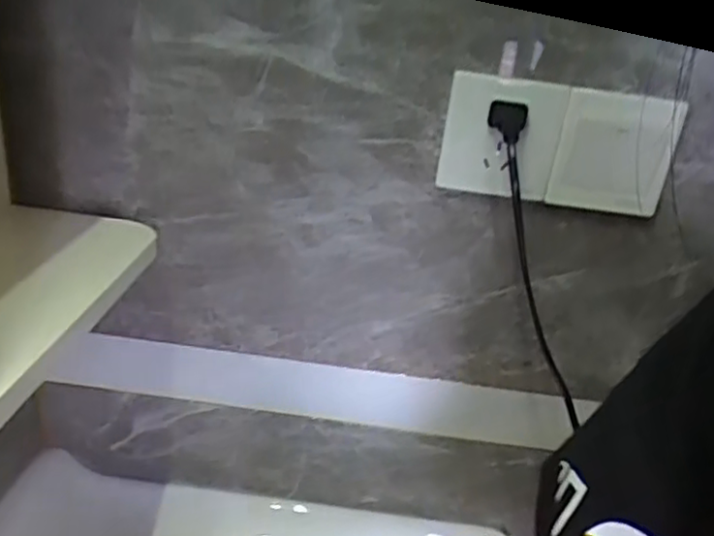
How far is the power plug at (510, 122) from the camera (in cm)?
48.2
